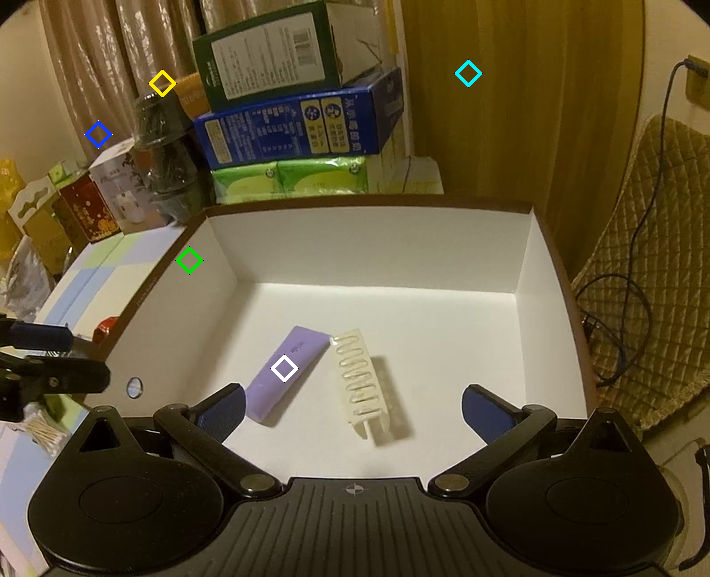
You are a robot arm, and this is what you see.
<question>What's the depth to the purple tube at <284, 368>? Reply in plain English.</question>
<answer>Roughly 29.3 centimeters from the viewpoint.</answer>
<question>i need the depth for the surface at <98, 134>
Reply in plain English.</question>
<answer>Somewhere near 131.5 centimeters.</answer>
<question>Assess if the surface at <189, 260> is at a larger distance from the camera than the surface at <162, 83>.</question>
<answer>nope</answer>
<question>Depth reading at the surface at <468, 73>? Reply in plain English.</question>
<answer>Roughly 45.2 centimeters.</answer>
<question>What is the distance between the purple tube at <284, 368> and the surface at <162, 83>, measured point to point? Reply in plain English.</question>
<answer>It's about 161.0 centimeters.</answer>
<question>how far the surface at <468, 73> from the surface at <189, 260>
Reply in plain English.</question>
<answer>About 53.7 centimeters apart.</answer>
